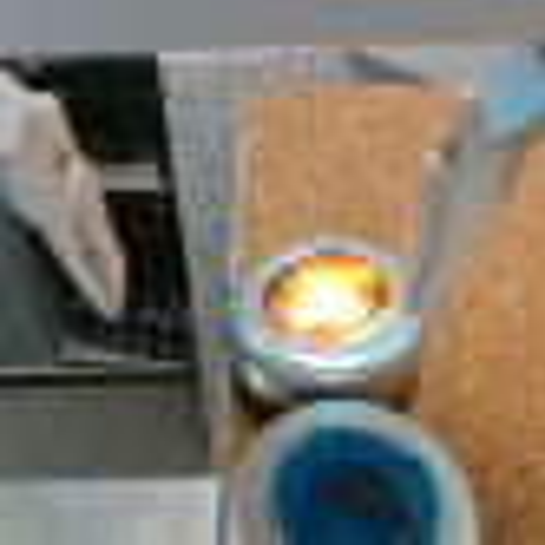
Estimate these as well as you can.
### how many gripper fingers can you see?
there are two gripper fingers in view.

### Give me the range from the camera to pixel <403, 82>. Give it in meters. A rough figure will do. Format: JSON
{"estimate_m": 0.9}

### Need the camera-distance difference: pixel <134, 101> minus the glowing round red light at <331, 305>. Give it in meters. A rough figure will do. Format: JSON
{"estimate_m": 1.3}

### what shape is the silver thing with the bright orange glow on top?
it's round, like a short cylinder.

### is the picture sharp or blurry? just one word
blurry

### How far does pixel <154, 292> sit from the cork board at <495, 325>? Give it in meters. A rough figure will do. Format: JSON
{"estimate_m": 1.5}

